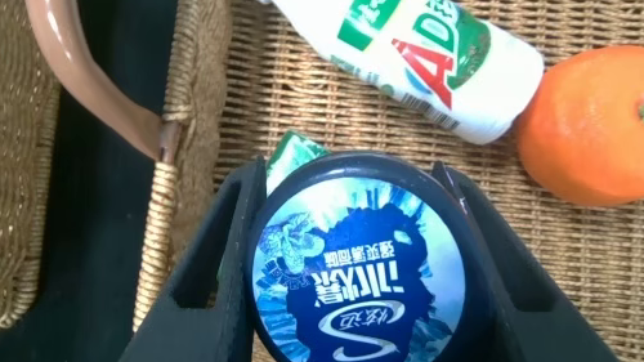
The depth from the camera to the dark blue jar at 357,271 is 8 centimeters.
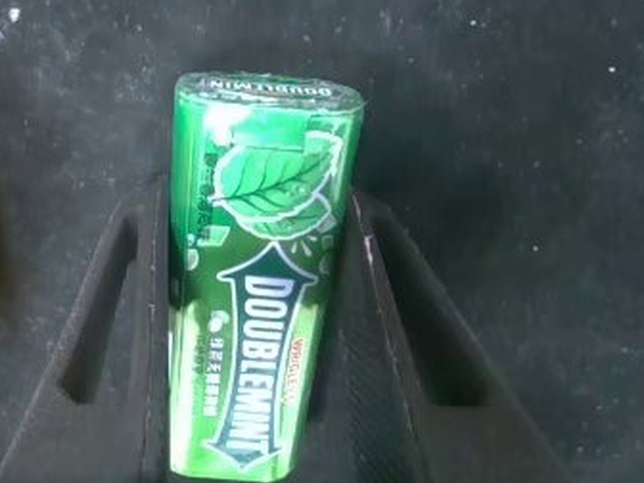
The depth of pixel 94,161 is 11 centimeters.
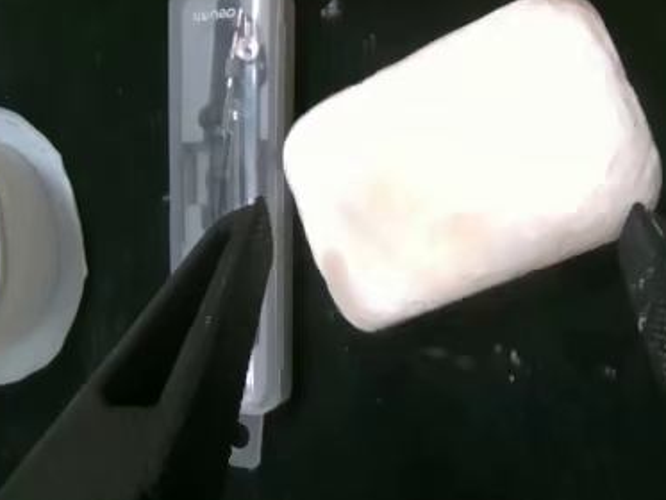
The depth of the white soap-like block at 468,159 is 13 centimeters.
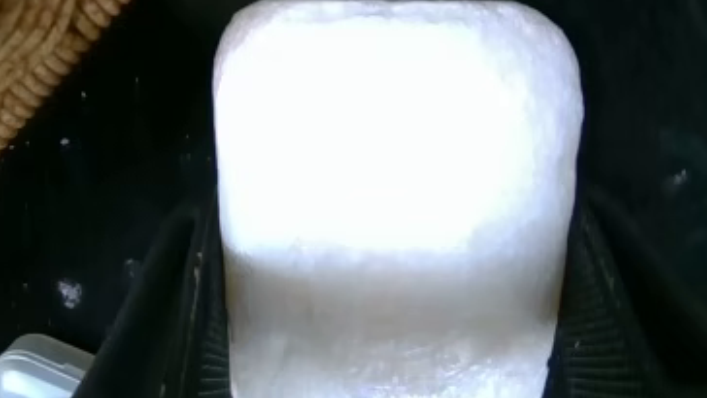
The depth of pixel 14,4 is 8 centimeters.
